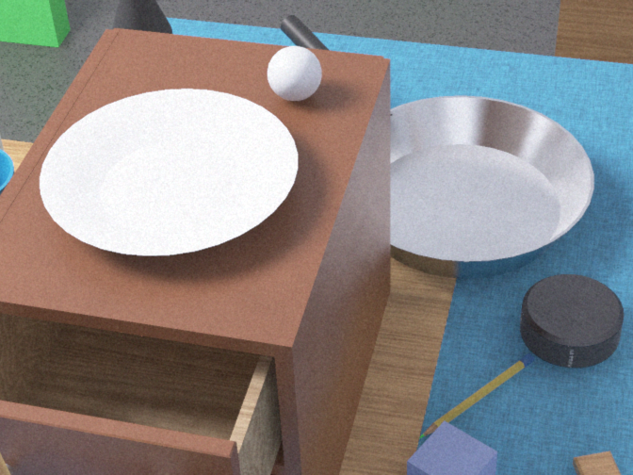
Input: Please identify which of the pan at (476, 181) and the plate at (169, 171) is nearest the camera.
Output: the plate
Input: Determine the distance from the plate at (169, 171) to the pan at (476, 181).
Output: approximately 44.8 cm
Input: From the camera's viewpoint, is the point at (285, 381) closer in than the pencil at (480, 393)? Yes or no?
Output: yes
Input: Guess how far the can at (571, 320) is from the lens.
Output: approximately 106.3 cm
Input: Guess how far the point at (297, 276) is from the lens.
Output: approximately 80.1 cm
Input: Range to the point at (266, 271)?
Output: approximately 80.5 cm
